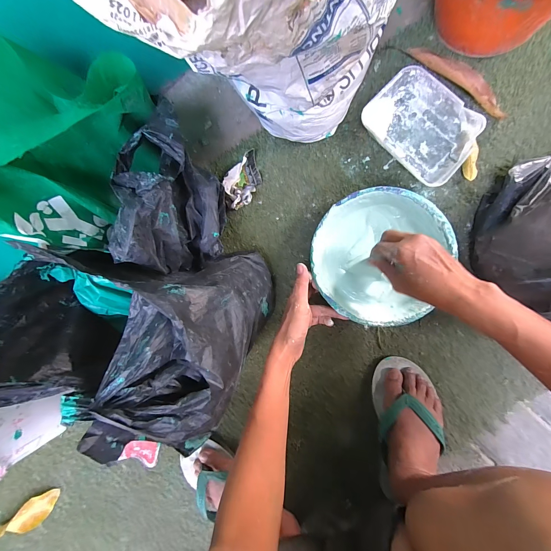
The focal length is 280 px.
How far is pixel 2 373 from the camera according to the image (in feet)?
1.062

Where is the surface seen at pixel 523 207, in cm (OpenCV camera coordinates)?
(33.7, -9.3, 38.1)

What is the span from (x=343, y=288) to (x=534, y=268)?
0.771 feet

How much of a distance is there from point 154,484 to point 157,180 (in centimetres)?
59.3

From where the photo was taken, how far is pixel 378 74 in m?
0.473

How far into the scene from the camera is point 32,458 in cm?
59.7

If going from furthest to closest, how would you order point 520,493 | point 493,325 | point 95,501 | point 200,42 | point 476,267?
1. point 95,501
2. point 476,267
3. point 493,325
4. point 520,493
5. point 200,42

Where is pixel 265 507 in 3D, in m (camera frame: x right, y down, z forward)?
(-0.011, 0.251, 0.303)

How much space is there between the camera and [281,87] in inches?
13.62

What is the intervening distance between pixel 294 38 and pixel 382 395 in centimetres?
49.0

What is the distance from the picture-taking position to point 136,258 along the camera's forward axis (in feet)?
0.997

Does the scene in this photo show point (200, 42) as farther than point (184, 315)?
No

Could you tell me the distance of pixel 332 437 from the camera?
1.644ft

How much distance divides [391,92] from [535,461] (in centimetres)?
63.4

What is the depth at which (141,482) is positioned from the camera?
56.1 cm

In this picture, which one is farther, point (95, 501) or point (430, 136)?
point (95, 501)

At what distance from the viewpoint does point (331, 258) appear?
44.7cm

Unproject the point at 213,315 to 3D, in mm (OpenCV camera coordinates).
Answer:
(-72, 46, 328)

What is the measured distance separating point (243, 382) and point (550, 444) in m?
0.512

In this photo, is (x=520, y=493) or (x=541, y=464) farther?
(x=541, y=464)

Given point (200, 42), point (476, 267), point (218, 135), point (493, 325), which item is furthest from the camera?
point (218, 135)

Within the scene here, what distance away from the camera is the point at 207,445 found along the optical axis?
0.527m

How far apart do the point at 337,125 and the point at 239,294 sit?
334 mm
